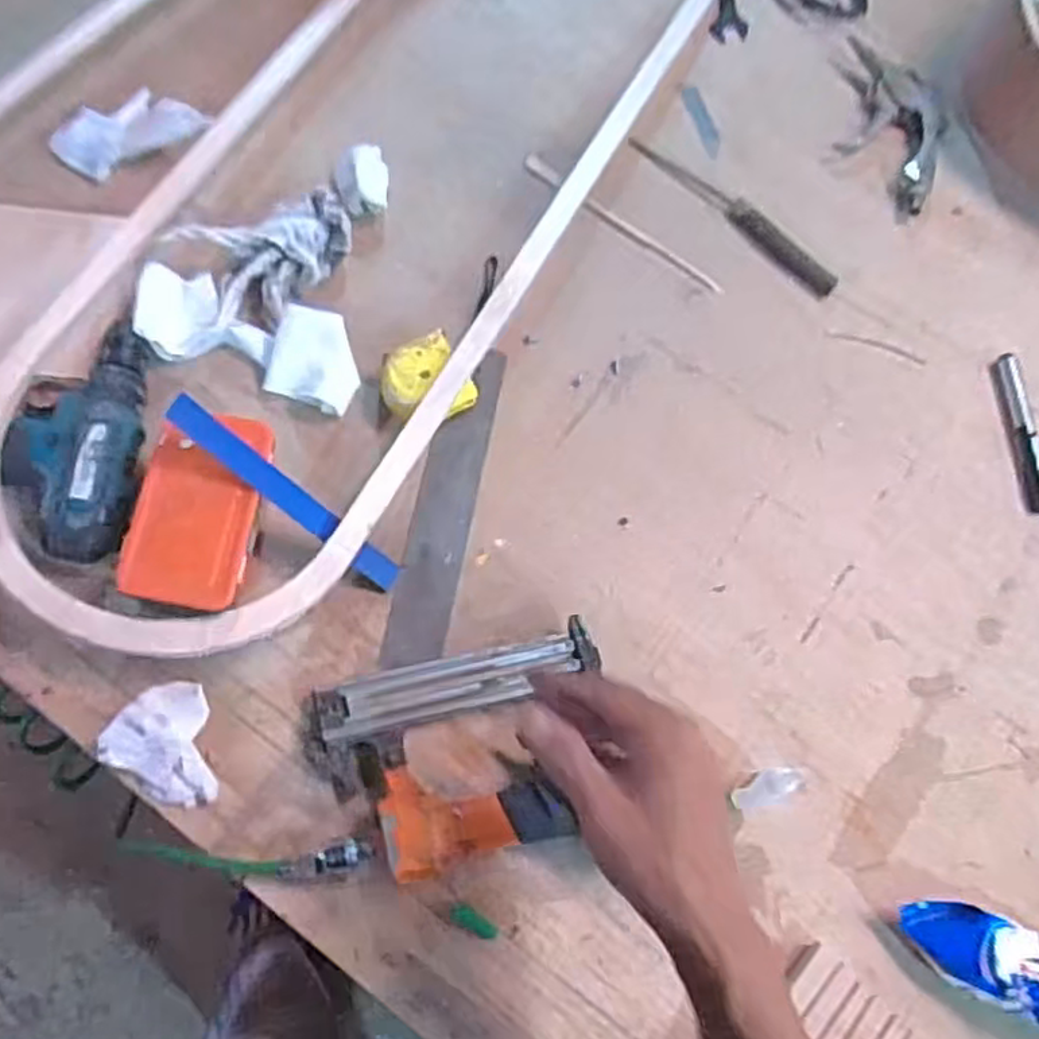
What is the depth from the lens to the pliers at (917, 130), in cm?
83.7
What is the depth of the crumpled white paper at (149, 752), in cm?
61.8
